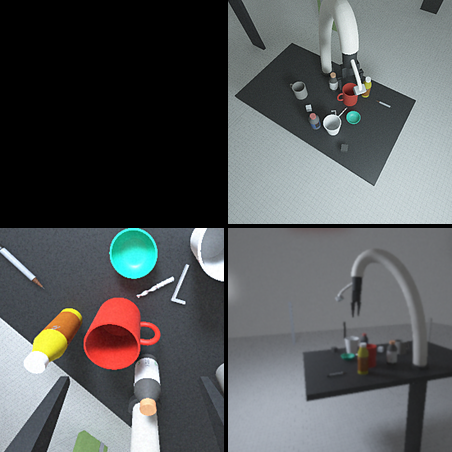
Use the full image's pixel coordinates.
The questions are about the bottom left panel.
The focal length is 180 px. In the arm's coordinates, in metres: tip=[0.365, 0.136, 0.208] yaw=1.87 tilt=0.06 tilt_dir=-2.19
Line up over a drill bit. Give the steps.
Drill bit: pixel (157, 286)
Spot straight below the gripper: (139, 279)
Offset right in the image ≈ 0.033 m
Offset up in the image ≈ -0.010 m
Image right, in the arm's axes = (cos(yaw), sin(yaw)) = (cos(1.87), sin(1.87)) = (-0.295, 0.956)
Image up, in the arm's axes = (-sin(yaw), cos(yaw)) = (-0.956, -0.295)
Move = offset right × image right + offset up × image up = 0.033 × (-0.295, 0.956) + (-0.010) × (-0.956, -0.295) = (0.000, 0.034) m
New position = tip + move = (0.365, 0.136) + (0.000, 0.034) = (0.365, 0.170) m
Distance to move = √(0.000² + 0.034²) = 0.034 m
Lined up before the move (within 0.02 m)? 0.034 ≥ 0.02, so no
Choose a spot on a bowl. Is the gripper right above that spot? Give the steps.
Bowl: pixel (133, 253)
Spot straight below the gripper: (139, 279)
Offset right in the image ≈ -0.012 m
Offset up in the image ≈ 0.049 m
Image right, in the arm's axes = (cos(yaw), sin(yaw)) = (cos(1.87), sin(1.87)) = (-0.295, 0.956)
Image up, in the arm's axes = (-sin(yaw), cos(yaw)) = (-0.956, -0.295)
Move = offset right × image right + offset up × image up = -0.012 × (-0.295, 0.956) + 0.049 × (-0.956, -0.295) = (-0.043, -0.026) m
New position = tip + move = (0.365, 0.136) + (-0.043, -0.026) = (0.322, 0.110) m
Distance to move = √((-0.043)² + (-0.026)²) = 0.050 m
Lined up (within 0.02 m)? 0.050 ≥ 0.02, so no
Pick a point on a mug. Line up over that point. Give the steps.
Mug: pixel (116, 339)
Spot straight below the gripper: (139, 279)
Offset right in the image ≈ -0.047 m
Offset up in the image ≈ -0.125 m
Image right, in the arm's axes = (cos(yaw), sin(yaw)) = (cos(1.87), sin(1.87)) = (-0.295, 0.956)
Image up, in the arm's axes = (-sin(yaw), cos(yaw)) = (-0.956, -0.295)
Move = offset right × image right + offset up × image up = -0.047 × (-0.295, 0.956) + (-0.125) × (-0.956, -0.295) = (0.133, -0.008) m
New position = tip + move = (0.365, 0.136) + (0.133, -0.008) = (0.498, 0.128) m
Distance to move = √(0.133² + (-0.008)²) = 0.133 m
Lined up before the move (within 0.02 m)? 0.133 ≥ 0.02, so no
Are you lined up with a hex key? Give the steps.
Hex key: pixel (179, 286)
Spot straight below the gripper: (139, 279)
Offset right in the image ≈ 0.076 m
Offset up in the image ≈ -0.010 m
Image right, in the arm's axes = (cos(yaw), sin(yaw)) = (cos(1.87), sin(1.87)) = (-0.295, 0.956)
Image up, in the arm's axes = (-sin(yaw), cos(yaw)) = (-0.956, -0.295)
Move = offset right × image right + offset up × image up = 0.076 × (-0.295, 0.956) + (-0.010) × (-0.956, -0.295) = (-0.013, 0.076) m
New position = tip + move = (0.365, 0.136) + (-0.013, 0.076) = (0.352, 0.212) m
Distance to move = √((-0.013)² + 0.076²) = 0.077 m
Lined up (within 0.02 m)? 0.077 ≥ 0.02, so no
